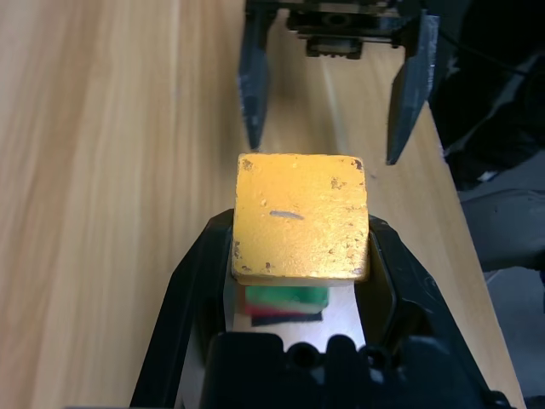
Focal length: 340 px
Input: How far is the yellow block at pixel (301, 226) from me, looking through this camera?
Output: About 10.1cm from the camera.
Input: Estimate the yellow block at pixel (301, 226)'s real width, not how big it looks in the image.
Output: About 4.1cm, judging by the image.
